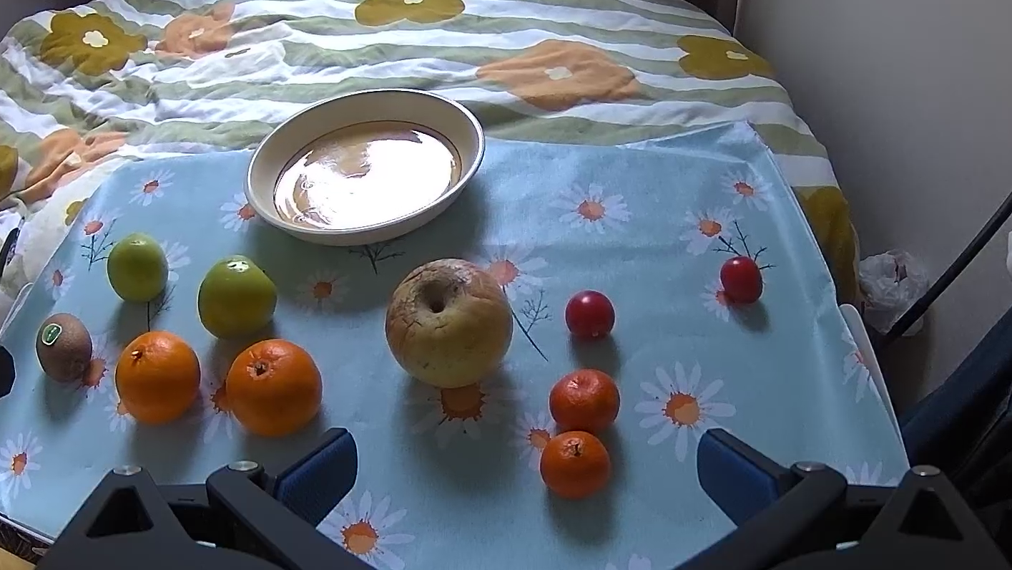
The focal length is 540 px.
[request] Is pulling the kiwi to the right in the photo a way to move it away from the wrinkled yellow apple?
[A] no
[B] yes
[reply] A
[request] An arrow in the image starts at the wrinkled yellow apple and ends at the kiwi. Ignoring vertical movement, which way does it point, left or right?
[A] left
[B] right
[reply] A
